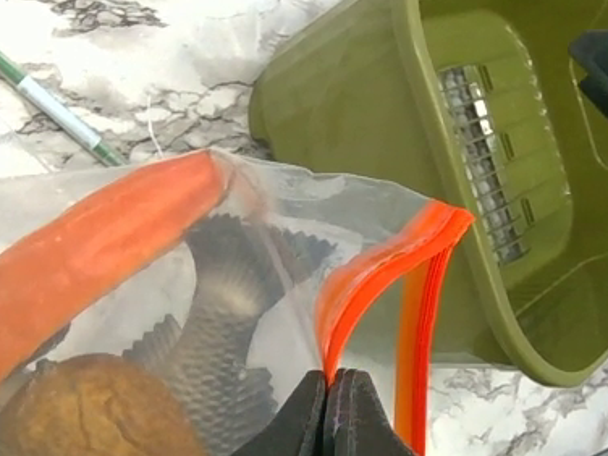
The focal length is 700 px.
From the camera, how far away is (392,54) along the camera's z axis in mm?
362

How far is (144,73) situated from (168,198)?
0.240 meters

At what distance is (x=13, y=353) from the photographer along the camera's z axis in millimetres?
206

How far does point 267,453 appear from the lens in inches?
3.78

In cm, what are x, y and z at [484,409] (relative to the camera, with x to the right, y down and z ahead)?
(15.7, 15.8, 58.8)

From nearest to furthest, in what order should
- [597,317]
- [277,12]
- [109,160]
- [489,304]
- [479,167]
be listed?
1. [489,304]
2. [109,160]
3. [597,317]
4. [277,12]
5. [479,167]

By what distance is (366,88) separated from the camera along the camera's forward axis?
38.1 cm

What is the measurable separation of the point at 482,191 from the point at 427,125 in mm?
280

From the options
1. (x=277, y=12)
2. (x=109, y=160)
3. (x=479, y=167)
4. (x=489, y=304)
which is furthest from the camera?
(x=479, y=167)

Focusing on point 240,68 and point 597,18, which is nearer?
point 240,68

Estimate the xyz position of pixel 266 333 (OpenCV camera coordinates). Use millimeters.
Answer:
(-11, 33, 215)

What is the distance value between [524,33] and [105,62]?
0.413m

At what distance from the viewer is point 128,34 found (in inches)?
17.31

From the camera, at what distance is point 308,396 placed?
123 millimetres

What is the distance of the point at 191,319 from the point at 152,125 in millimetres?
238

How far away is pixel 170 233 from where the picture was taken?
0.724 feet

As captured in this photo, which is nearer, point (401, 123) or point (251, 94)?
point (401, 123)

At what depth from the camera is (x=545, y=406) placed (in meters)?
0.649

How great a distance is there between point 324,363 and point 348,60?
27.3 cm

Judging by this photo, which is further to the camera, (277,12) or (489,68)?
(489,68)

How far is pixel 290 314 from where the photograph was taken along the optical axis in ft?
0.698

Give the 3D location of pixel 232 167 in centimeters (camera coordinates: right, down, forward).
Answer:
(-2.3, -1.9, 23.2)

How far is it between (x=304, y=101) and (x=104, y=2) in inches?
5.11
